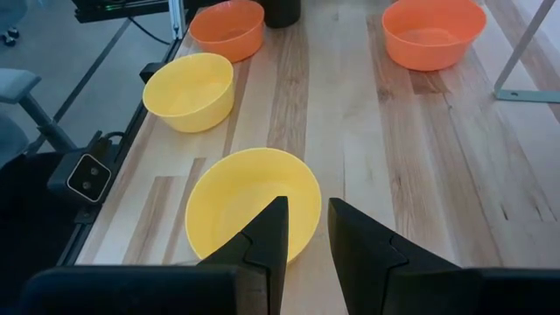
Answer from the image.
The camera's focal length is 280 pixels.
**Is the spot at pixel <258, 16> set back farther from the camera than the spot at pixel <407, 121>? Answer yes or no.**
yes

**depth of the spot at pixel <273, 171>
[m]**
From where the picture was taken, the spot at pixel <273, 171> is about 0.285 m away.

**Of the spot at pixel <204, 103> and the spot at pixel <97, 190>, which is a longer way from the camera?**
When the spot at pixel <204, 103> and the spot at pixel <97, 190> are compared by camera distance, the farther is the spot at pixel <204, 103>.

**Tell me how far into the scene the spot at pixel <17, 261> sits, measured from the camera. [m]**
Judging by eye, the spot at pixel <17, 261> is 0.317 m from the camera.

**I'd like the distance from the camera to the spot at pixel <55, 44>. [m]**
The z-distance from the camera to the spot at pixel <55, 44> is 2.470 m.

